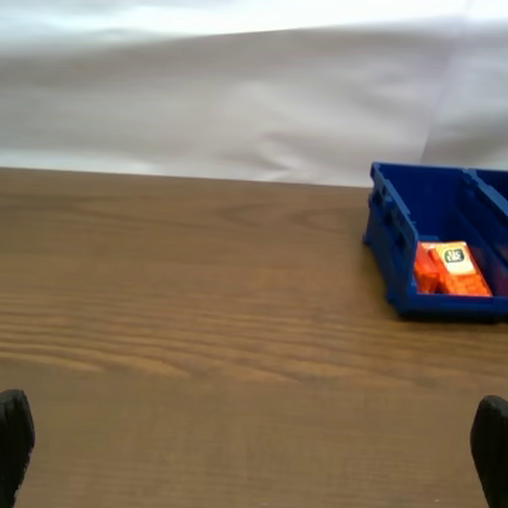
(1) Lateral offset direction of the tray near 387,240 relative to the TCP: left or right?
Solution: right
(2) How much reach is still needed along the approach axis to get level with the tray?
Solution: 31.2cm
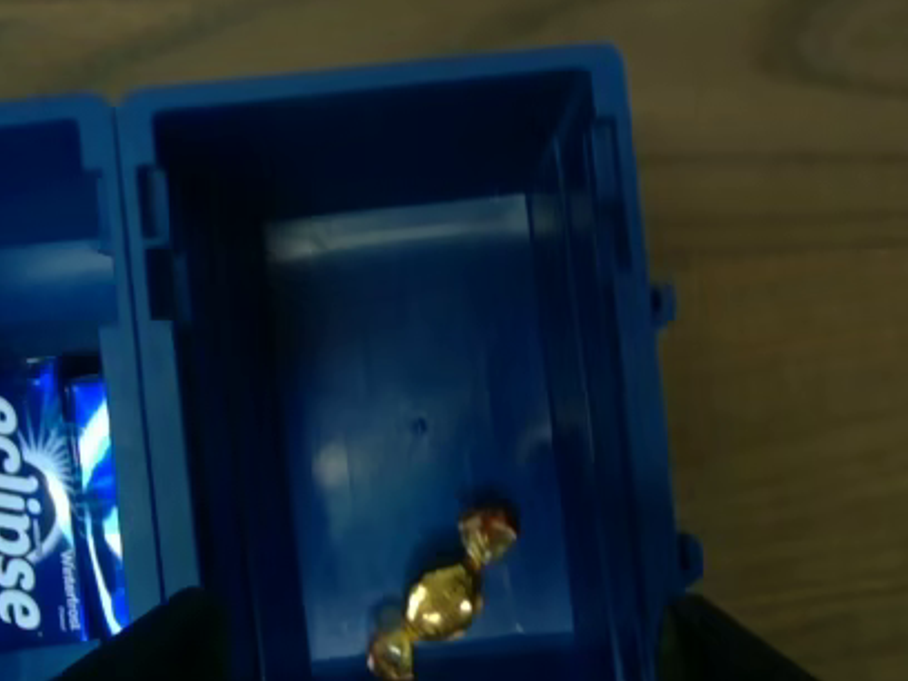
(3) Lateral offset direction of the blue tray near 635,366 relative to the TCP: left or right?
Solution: right
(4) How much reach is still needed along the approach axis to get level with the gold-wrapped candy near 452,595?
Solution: 8.2cm
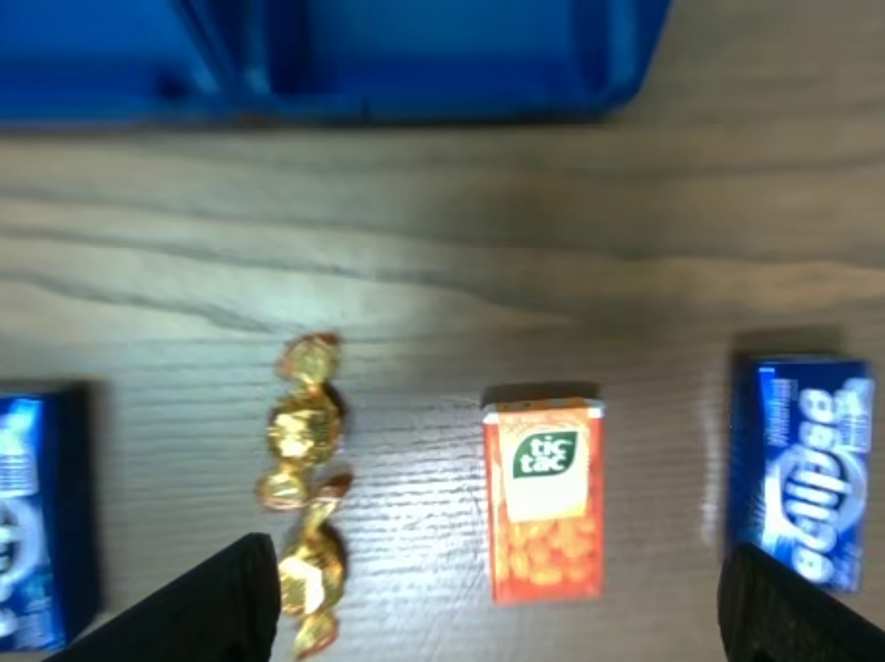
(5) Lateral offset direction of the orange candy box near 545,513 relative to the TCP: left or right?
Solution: right
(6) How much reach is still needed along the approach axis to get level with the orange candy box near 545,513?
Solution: 8.6cm
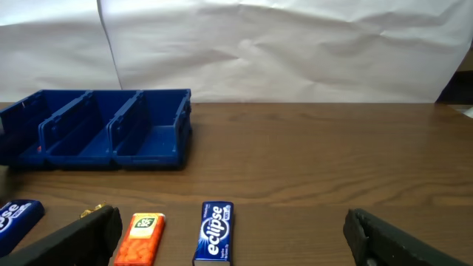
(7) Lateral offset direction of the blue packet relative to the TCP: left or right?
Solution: left
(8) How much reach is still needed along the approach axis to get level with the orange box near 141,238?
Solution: 10.3cm
